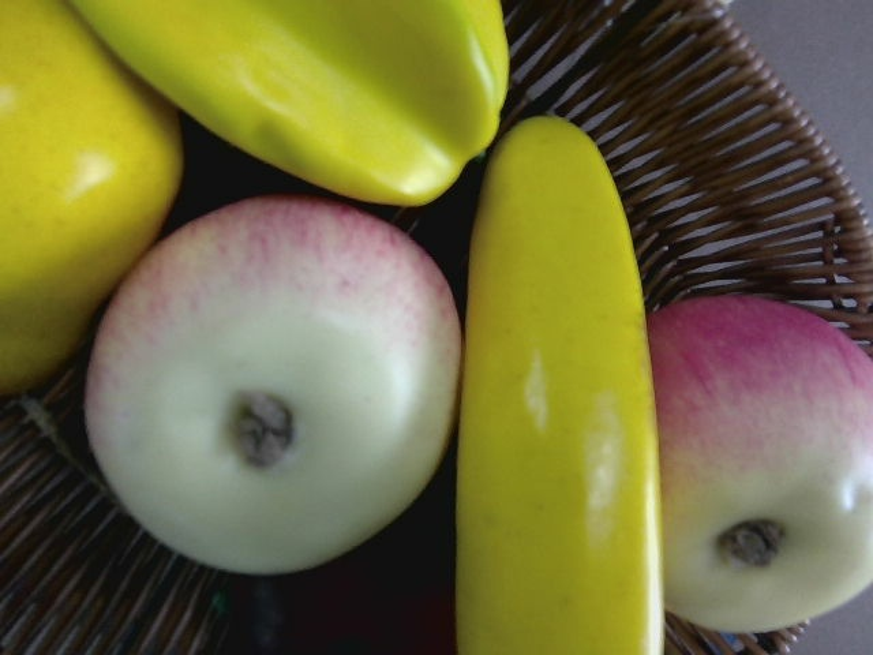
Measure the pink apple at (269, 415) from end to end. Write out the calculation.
True size ≈ 7.2 cm
Edges: (255, 572), (289, 197)
Size in pixels = sqrt((289 - 255)^2 + (572 - 197)^2) = 377 px
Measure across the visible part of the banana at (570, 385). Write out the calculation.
True size ≈ 3.6 cm
Edges: (463, 385), (651, 385)
Size in pixels = 651 - 463 = 188 px
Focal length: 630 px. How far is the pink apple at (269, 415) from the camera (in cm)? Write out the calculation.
Distance from the camera = focal length * true size / size in pixels = 630 * 7.2 / 377 = 12.0 cm
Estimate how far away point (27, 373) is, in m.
0.140
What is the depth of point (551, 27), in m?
0.157
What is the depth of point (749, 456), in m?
0.129
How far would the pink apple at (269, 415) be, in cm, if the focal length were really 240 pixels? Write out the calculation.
Distance from the camera = focal length * true size / size in pixels = 240 * 7.2 / 377 = 4.6 cm
